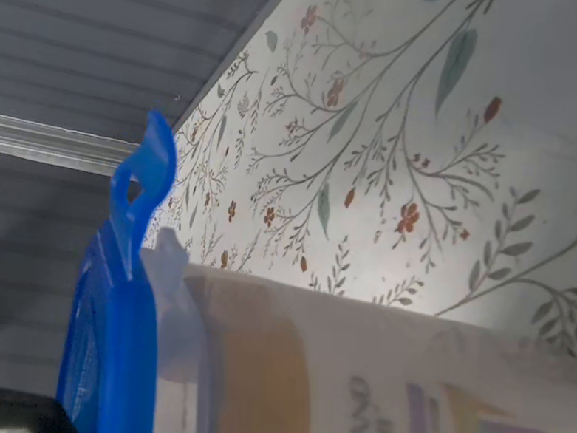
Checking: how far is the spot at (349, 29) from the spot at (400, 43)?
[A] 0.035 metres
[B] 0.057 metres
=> [B]
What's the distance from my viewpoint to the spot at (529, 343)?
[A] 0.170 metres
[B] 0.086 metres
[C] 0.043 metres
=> [A]
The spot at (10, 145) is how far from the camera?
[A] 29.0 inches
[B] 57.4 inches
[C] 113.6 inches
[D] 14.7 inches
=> [A]
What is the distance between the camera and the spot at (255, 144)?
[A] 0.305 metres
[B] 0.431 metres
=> [B]
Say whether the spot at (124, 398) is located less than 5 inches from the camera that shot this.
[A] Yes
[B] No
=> [A]
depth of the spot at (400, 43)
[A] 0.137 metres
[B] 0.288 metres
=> [B]
